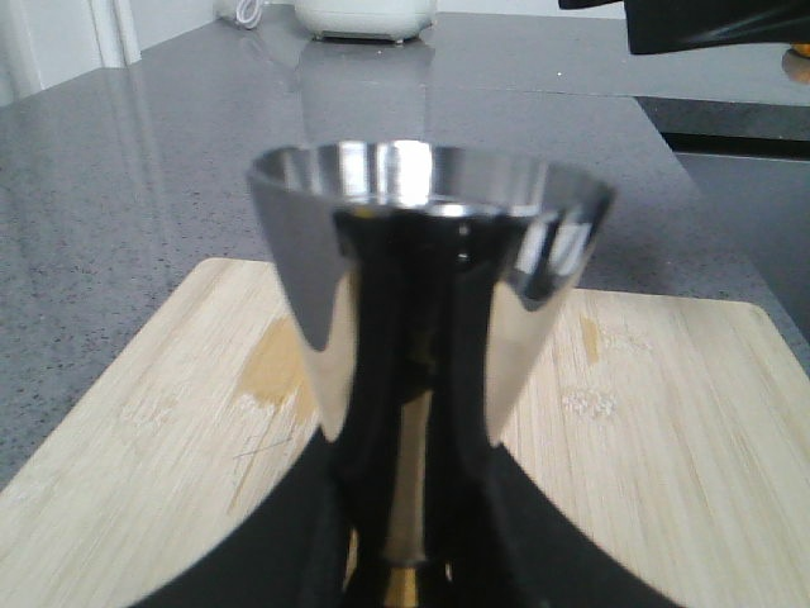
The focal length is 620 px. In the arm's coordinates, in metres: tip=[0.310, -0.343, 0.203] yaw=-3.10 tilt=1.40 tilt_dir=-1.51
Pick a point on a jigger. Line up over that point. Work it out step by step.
Jigger: at (428, 260)
Where the gripper would land: below the image
Gap right in the image ~ 0.003 m
Gap up in the image ~ -0.032 m (as if seen from straight overhead; perspective puts the point's pixel above the landing spot)
Image right, in the arm's axes = (cos(yaw), sin(yaw)) = (cos(-3.10), sin(-3.10)) = (-0.999, -0.042)
Image up, in the arm's axes = (-sin(yaw), cos(yaw)) = (0.042, -0.999)
Move = gap right * image right + gap up * image up = 0.003 * (-0.999, -0.042) + (-0.032) * (0.042, -0.999) = (-0.004, 0.032) m
Target = tip + move = (0.310, -0.343) + (-0.004, 0.032) = (0.306, -0.311) m
Distance to move = sqrt((-0.004)**2 + 0.032**2) = 0.032 m
Lined up to begin with (within 0.02 m)? 0.032 >= 0.02, so no
